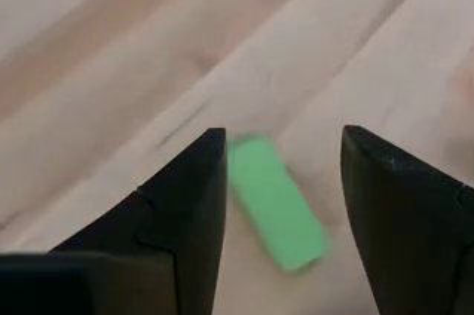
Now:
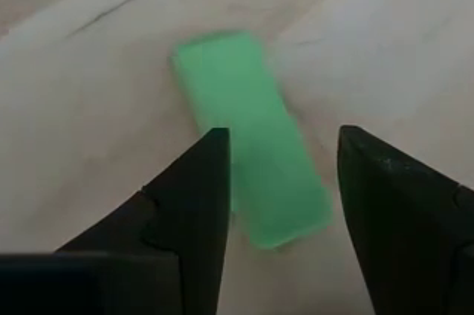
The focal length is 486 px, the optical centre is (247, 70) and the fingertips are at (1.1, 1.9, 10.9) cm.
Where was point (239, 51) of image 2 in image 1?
[258, 148]
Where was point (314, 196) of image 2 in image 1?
[316, 236]
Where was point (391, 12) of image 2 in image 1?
[356, 104]
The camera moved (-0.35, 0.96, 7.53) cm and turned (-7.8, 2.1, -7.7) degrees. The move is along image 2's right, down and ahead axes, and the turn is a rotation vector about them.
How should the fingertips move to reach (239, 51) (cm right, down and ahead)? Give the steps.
In image 1: (258, 148)
Lens distortion: small
Corrected for the turn = (258, 148) rotated by (7.8, -2.1, 7.7) degrees = (234, 81)
Disparity in y = 81 − 51 = 30 px
Pixels from centre = 81 − 70 = 11 px
Depth = (focal length × move down − pixels from centre × move ahead) ÷ disparity = (486 × 0.96 − 11 × 7.53) ÷ 30 = (466.56 − 82.83) ÷ 30 = 383.73 ÷ 30 = 12.8 cm
Right of the camera = (x − centre x) × depth ÷ focal length = (239 − 247) × 12.8 ÷ 486 = -0.2 cm
Down from the camera = (y − centre y) × depth ÷ focal length = (51 − 70) × 12.8 ÷ 486 = -0.5 cm
From the fingertips = (right, down, depth) − fingertips = (-0.2, -0.5, 12.8) − (1.1, 1.9, 10.9) = (-1.3, -2.4, 1.9) cm
Between the fingers? no
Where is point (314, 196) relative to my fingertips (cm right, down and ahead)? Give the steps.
In image 1: (316, 236)
Lens distortion: small
Corrected for the turn = (316, 236) rotated by (7.8, -2.1, 7.7) degrees = (278, 171)
Disparity in x = 278 − 314 = -36 px
Pixels from centre = 278 − 247 = 31 px
Depth = (focal length × move right − pixels from centre × move ahead) ÷ disparity = (486 × (-0.35) − 31 × 7.53) ÷ (-36) = (-170.1 − 233.43) ÷ (-36) = -403.53 ÷ (-36) = 11.2 cm
Right of the camera = (x − centre x) × depth ÷ focal length = (314 − 247) × 11.2 ÷ 486 = 1.5 cm
Down from the camera = (y − centre y) × depth ÷ focal length = (196 − 70) × 11.2 ÷ 486 = 2.9 cm
From the fingertips = (right, down, depth) − fingertips = (1.5, 2.9, 11.2) − (1.1, 1.9, 10.9) = (0.4, 1.0, 0.3) cm
Between the fingers? maybe
